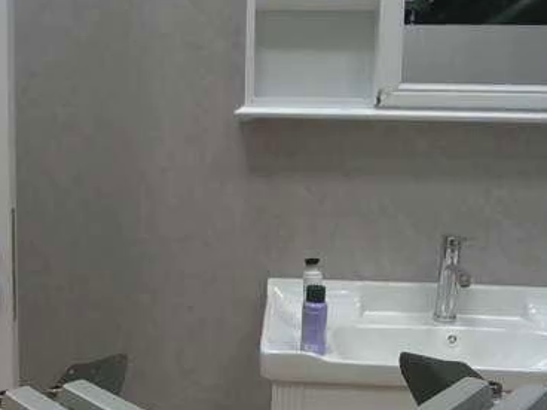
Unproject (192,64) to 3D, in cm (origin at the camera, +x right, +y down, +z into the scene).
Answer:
(-18.2, -31.2, 131.2)

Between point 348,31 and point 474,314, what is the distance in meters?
0.677

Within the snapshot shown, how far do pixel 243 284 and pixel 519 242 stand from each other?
623mm

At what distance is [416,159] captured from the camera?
1318mm

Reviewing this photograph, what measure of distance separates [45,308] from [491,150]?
3.548ft

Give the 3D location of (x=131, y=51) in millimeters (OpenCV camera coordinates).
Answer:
(-320, -345, 1311)

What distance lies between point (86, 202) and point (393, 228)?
27.62 inches

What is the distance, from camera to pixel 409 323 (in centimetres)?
127.8

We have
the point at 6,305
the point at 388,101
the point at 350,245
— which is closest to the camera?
the point at 6,305

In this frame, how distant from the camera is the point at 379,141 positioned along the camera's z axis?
1316 mm

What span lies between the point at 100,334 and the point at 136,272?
17.7 centimetres

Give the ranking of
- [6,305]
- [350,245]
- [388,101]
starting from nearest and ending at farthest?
[6,305]
[388,101]
[350,245]

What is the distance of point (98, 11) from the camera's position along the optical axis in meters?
1.305

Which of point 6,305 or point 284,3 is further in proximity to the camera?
point 284,3

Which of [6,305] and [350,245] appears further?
[350,245]

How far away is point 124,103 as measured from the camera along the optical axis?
131.9cm

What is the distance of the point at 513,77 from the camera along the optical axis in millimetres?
1269

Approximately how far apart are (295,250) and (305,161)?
203 mm

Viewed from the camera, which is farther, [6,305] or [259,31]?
[259,31]

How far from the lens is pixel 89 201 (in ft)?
4.383

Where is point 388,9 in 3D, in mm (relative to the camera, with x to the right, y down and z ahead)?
(229, -391, 1209)

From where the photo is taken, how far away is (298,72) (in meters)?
1.300

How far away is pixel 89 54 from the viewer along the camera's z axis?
1.313 m
